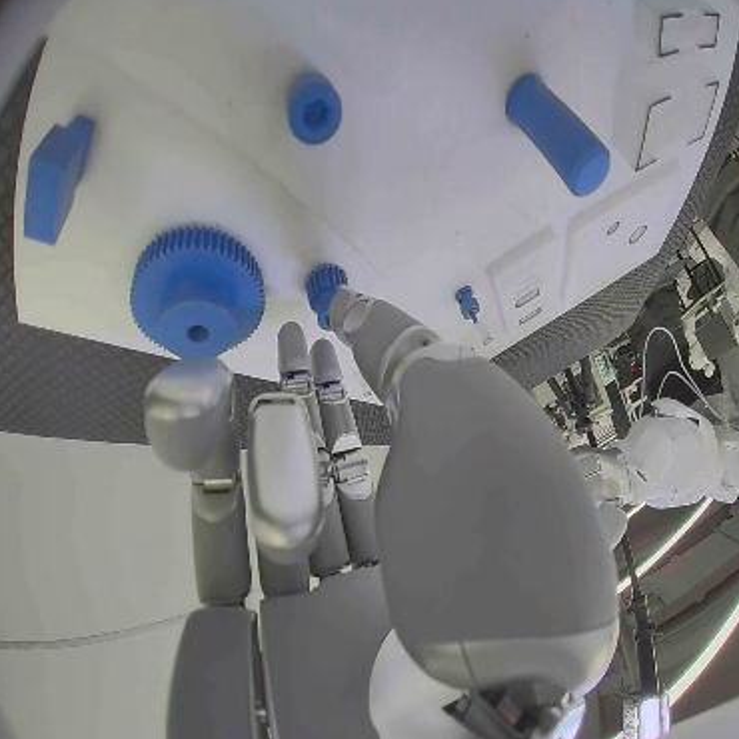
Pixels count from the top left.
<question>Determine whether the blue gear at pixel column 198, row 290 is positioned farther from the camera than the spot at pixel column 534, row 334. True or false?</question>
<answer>False</answer>
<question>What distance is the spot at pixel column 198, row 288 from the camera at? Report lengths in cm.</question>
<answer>9.4 centimeters</answer>
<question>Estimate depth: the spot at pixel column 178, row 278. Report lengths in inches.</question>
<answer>3.6 inches</answer>
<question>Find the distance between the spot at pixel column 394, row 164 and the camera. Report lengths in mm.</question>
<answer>100 millimeters</answer>
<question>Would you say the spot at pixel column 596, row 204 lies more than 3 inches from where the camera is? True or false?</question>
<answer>True</answer>
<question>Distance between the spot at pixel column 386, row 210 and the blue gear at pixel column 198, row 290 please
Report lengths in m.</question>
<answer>0.084 meters</answer>
